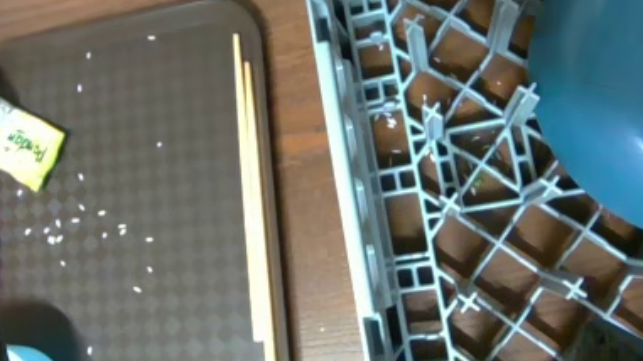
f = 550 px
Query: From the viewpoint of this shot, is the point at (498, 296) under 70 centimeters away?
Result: Yes
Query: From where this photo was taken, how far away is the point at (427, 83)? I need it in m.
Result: Depth: 0.396 meters.
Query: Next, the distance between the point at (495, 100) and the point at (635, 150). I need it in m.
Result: Looks like 0.119 meters.
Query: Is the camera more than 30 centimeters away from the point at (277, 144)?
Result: Yes
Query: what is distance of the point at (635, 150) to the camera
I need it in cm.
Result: Estimated at 28.0 centimeters.
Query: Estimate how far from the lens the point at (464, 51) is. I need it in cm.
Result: Approximately 39.3 centimeters.
